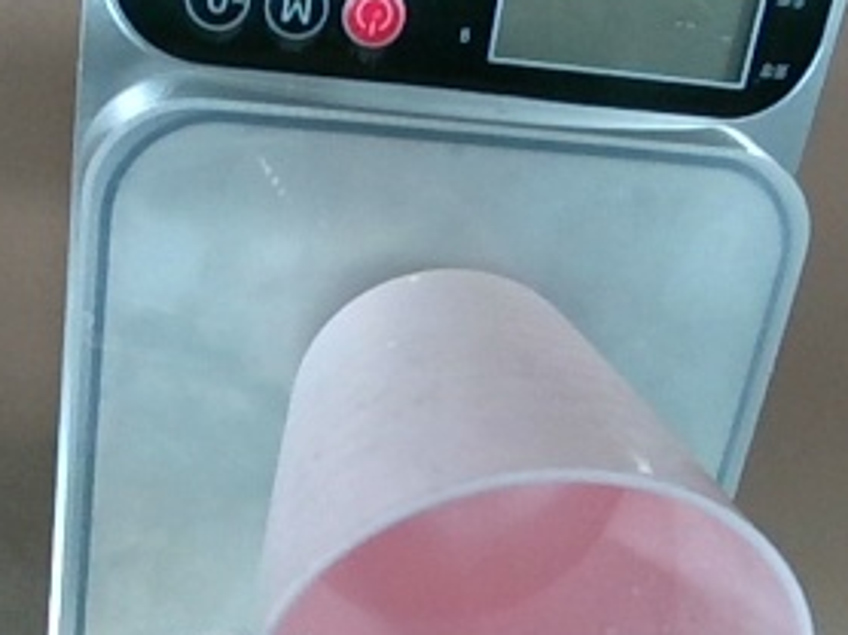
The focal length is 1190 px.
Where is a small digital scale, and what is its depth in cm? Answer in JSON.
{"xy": [398, 38], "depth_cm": 22.5}
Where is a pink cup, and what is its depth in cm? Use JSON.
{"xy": [547, 618], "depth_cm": 20.6}
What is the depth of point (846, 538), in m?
0.316
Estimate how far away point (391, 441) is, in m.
0.159
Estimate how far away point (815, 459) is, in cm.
30.3
